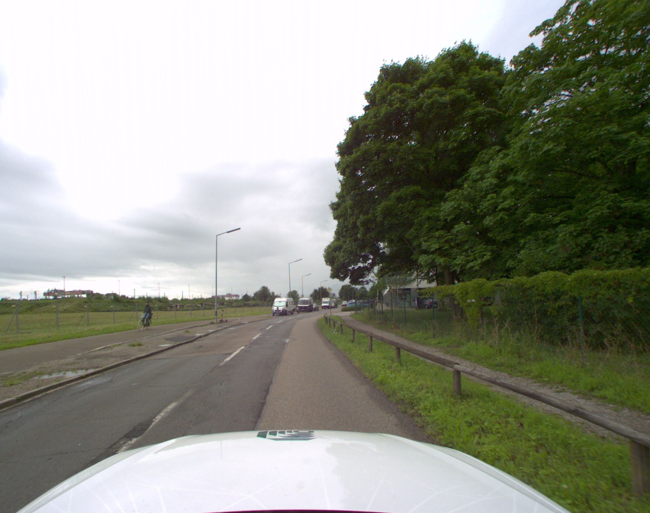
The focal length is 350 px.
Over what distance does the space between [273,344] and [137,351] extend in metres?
5.08

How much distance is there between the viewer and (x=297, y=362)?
840 cm

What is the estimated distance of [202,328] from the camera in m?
25.0

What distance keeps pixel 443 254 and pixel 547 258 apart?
4286mm

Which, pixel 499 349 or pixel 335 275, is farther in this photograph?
pixel 335 275

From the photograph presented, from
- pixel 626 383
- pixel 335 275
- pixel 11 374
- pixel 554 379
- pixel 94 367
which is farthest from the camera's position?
pixel 335 275

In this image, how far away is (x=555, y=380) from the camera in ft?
20.1

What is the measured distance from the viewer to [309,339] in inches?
559

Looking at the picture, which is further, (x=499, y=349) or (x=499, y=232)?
(x=499, y=232)

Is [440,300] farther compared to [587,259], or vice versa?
[440,300]

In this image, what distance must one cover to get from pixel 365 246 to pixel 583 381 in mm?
15773

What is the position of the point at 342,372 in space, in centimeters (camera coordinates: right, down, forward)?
(35, 241, 726)

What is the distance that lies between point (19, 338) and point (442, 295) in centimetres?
1928

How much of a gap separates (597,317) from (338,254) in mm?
15629

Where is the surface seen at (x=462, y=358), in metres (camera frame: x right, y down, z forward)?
(3.28, 2.45, 8.71)

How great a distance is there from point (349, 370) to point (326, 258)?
18.5 m

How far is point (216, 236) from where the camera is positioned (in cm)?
3275

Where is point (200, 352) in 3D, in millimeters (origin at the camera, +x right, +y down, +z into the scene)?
(-4246, 3204, 11254)

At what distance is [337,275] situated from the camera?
25.9 meters

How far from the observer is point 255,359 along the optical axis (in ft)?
29.4

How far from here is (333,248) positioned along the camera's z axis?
24.5 m

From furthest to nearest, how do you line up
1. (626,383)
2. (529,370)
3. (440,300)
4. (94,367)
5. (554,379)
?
(440,300) > (94,367) > (529,370) > (554,379) > (626,383)

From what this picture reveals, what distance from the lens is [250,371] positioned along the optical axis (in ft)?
24.2
